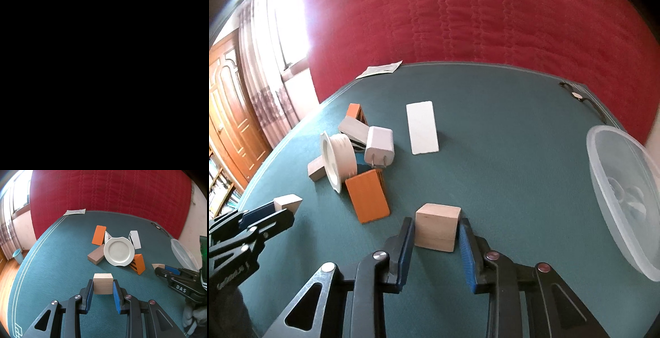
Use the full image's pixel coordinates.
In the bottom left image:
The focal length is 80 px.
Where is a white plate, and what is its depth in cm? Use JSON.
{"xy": [118, 252], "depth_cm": 16.8}
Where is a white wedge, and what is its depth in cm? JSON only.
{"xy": [135, 239], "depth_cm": 22.9}
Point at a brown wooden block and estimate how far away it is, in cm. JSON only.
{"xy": [96, 257], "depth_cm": 17.2}
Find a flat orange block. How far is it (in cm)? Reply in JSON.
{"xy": [99, 235], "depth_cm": 21.9}
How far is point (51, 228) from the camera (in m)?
0.288
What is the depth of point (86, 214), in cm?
41.9
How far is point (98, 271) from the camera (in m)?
0.164
